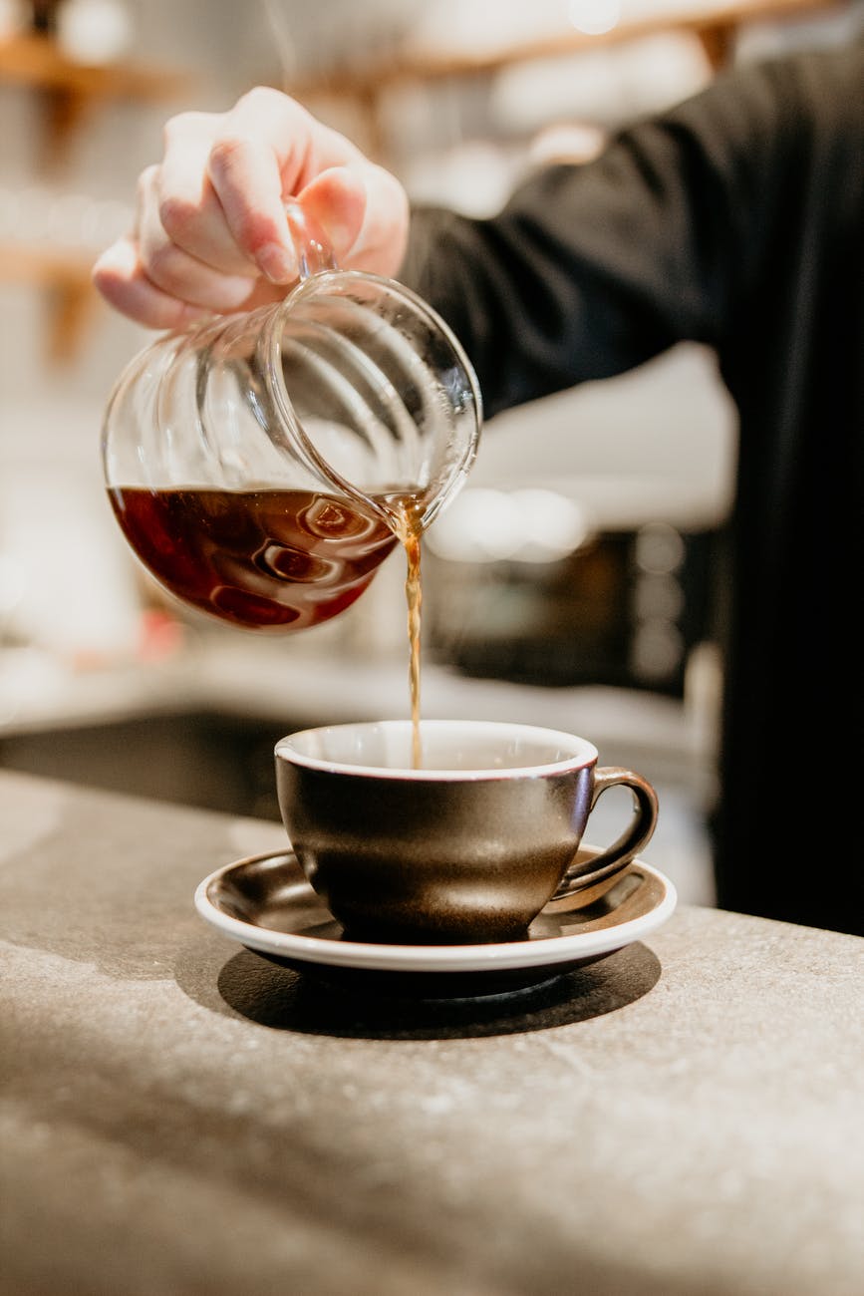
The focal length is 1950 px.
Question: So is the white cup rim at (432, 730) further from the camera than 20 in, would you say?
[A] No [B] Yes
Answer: B

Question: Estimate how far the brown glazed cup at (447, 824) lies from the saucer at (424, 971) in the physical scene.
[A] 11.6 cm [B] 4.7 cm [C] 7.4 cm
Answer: B

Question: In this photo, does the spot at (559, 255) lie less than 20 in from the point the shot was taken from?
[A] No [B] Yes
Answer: A

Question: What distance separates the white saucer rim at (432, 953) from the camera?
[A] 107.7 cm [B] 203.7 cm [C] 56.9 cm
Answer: C

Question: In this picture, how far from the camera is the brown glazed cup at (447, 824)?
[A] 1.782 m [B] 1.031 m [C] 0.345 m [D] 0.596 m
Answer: D

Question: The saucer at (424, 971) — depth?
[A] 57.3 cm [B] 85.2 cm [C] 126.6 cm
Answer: A

